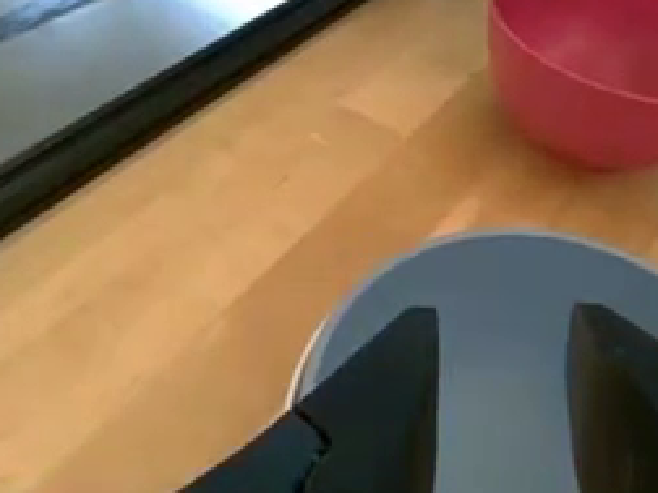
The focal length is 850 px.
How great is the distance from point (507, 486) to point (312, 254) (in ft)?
0.473

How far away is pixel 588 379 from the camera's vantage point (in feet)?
0.291

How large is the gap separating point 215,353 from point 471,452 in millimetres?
110

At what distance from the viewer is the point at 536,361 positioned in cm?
30.5

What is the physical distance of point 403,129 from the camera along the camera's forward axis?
0.469 m

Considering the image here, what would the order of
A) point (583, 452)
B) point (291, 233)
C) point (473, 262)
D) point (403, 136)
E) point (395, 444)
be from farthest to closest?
point (403, 136) > point (291, 233) > point (473, 262) > point (583, 452) > point (395, 444)

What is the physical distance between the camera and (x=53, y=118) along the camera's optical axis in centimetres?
175.1

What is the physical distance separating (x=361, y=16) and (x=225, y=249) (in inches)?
9.38

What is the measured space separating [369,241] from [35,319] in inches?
5.79

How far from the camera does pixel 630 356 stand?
0.085 metres

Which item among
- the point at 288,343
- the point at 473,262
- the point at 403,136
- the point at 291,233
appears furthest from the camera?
the point at 403,136

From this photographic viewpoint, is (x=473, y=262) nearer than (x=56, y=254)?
Yes

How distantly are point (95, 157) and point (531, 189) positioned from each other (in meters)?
0.220

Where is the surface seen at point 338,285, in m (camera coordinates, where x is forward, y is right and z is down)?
(0.377, 0.005, 0.017)

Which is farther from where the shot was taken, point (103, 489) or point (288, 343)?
point (288, 343)

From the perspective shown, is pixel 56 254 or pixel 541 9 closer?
pixel 56 254

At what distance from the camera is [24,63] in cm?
188.3

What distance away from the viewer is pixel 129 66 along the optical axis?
192.1cm

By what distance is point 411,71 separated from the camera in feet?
1.687

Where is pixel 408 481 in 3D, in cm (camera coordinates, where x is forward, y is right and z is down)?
(7.7, 0.7, 2.1)

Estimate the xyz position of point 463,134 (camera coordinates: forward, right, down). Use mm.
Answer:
(471, 77, -64)

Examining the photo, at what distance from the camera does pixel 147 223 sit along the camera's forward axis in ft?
1.292

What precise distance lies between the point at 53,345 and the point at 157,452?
64 millimetres
